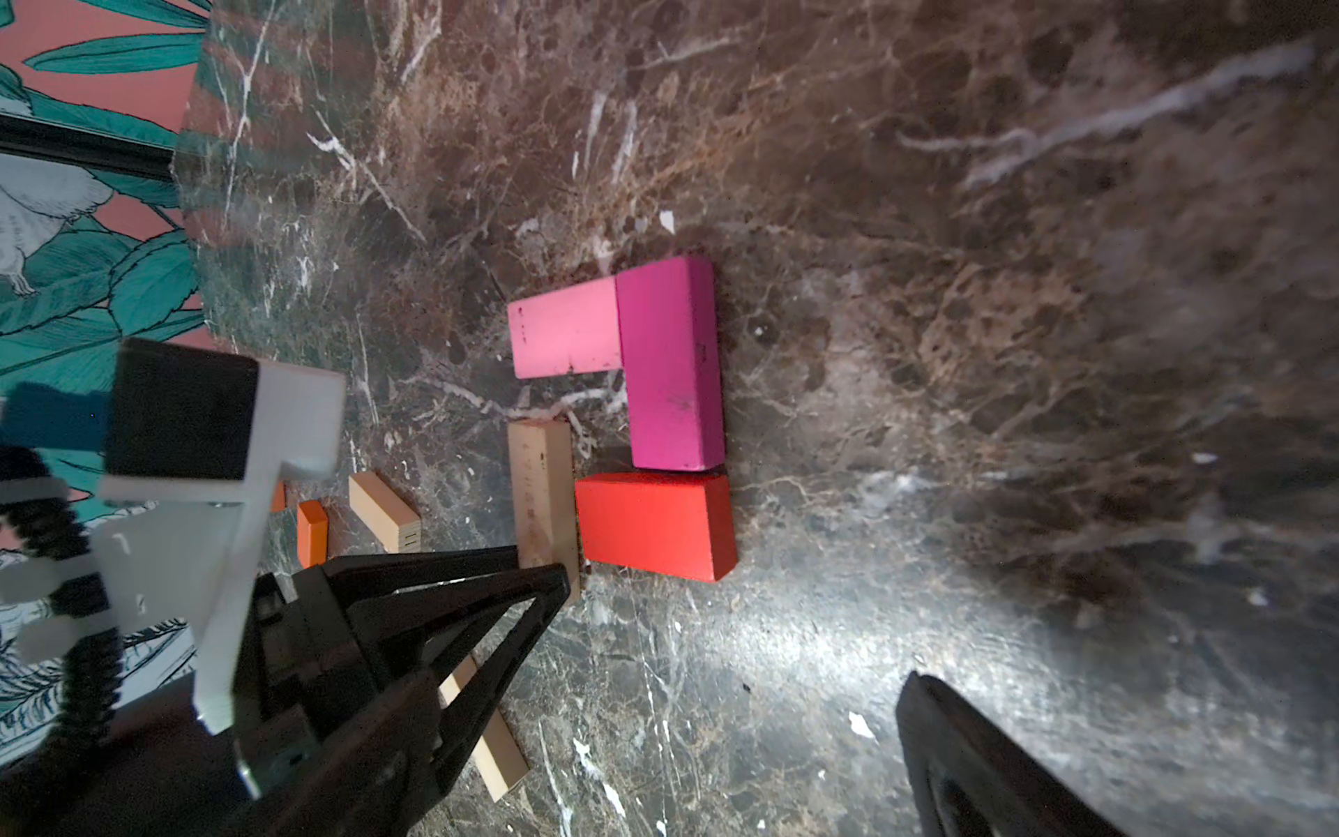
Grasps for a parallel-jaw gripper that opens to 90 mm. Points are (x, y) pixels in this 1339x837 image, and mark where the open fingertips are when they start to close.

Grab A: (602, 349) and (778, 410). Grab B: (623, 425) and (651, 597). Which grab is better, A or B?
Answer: B

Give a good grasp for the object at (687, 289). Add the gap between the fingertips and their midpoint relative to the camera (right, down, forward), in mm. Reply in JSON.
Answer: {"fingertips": [[627, 422], [752, 420]], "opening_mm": 51, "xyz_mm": [7, -3, 158]}

